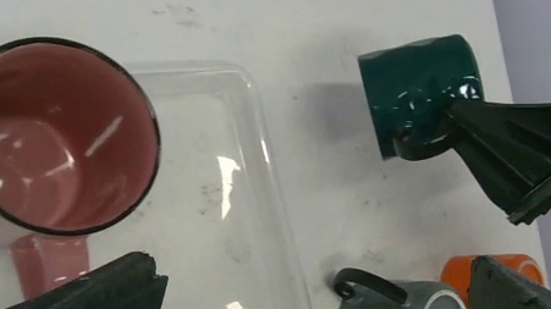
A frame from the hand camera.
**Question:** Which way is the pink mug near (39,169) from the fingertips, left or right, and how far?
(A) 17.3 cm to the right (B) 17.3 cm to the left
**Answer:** B

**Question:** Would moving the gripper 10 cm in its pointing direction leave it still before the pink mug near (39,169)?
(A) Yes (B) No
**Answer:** A

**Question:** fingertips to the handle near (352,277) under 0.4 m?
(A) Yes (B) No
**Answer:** A

